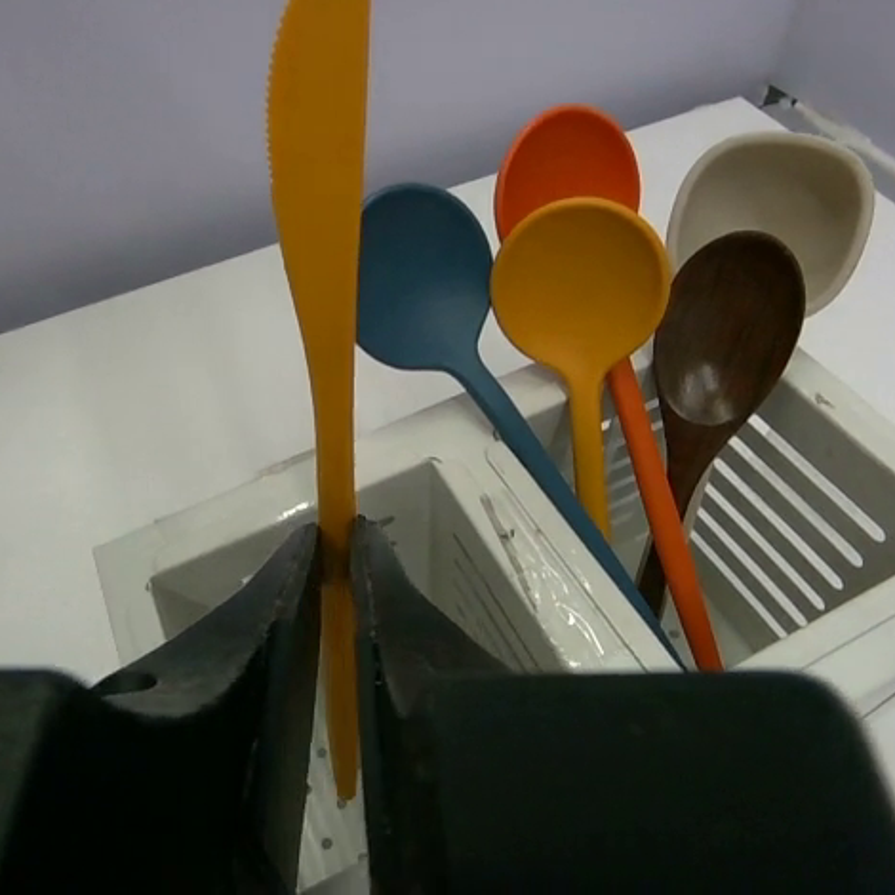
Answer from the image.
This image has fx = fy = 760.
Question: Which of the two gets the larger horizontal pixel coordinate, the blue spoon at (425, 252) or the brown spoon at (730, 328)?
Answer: the brown spoon

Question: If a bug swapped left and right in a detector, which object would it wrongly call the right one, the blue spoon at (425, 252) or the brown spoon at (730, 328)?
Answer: the blue spoon

